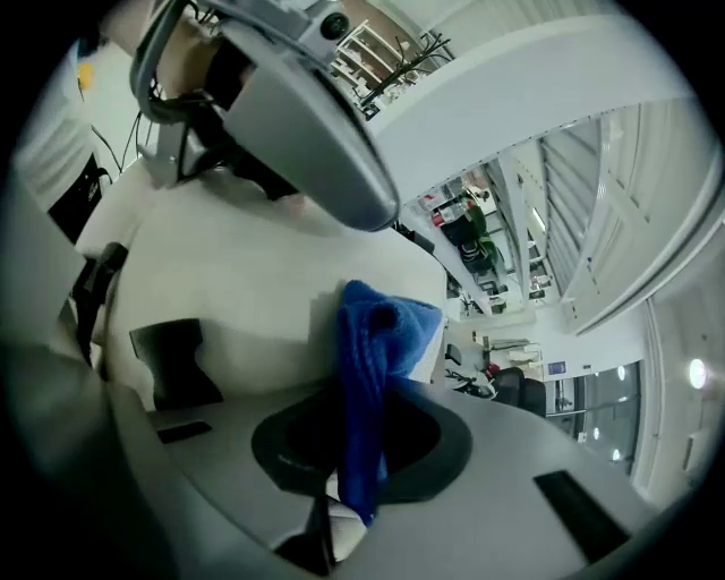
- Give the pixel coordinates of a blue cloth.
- (380, 341)
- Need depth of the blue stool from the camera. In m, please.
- not in view
